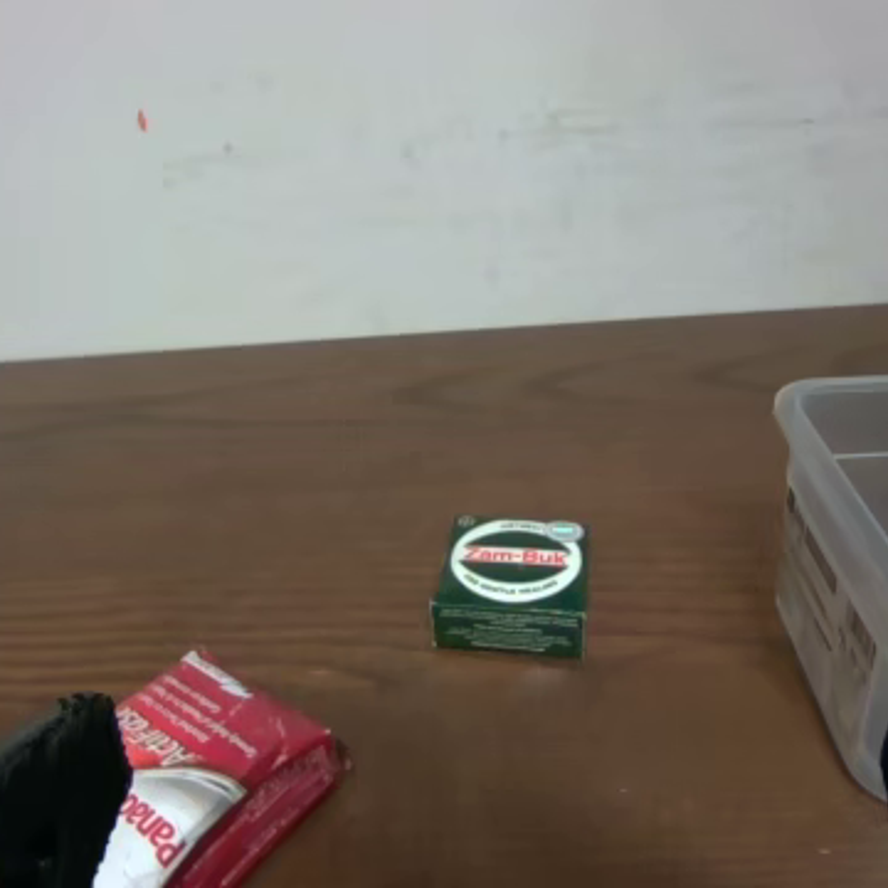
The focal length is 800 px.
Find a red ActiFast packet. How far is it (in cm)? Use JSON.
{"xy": [235, 760], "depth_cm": 24.9}
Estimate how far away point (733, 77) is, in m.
0.53
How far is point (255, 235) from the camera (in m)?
0.57
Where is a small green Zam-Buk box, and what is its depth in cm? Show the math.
Position in the image: (509, 605)
Endpoints: (439, 582), (586, 590)
Size in pixels = sqrt((586 - 439)**2 + (590 - 582)**2) = 147 px
True size ~ 6.0 cm
Depth = focal length * true size / size in pixels = 800 * 6.0 / 147 = 32.7 cm
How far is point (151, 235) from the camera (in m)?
0.57
